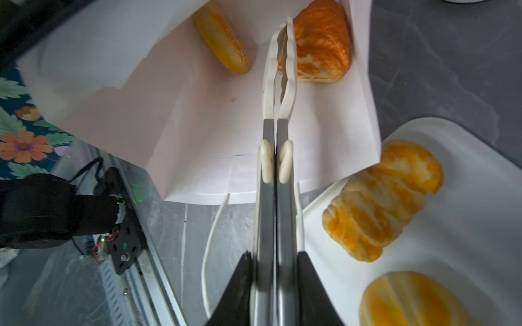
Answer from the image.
Input: Would the seeded bagel need a longer hook than the ridged loaf to pull it in to the camera?
Output: yes
Input: To set a cup at the far left of the pair in the image, next to which object should it go, the ridged loaf or the seeded bagel?
Output: the seeded bagel
Input: Counting sideways only, which of the seeded bagel or the rounder bun sits farther from the left side of the frame?
Output: the rounder bun
Input: After rotating the image 180 degrees, is the rounder bun on the left or right of the brown triangular pastry?
Output: left
Input: If a waterline drawn on the image rose steadily from its bottom edge, which of the brown triangular pastry or the ridged loaf would it reach first?
Output: the ridged loaf
Input: Scanning upward from the bottom edge of the image, which of the rounder bun or the brown triangular pastry do you hit last?
Output: the brown triangular pastry
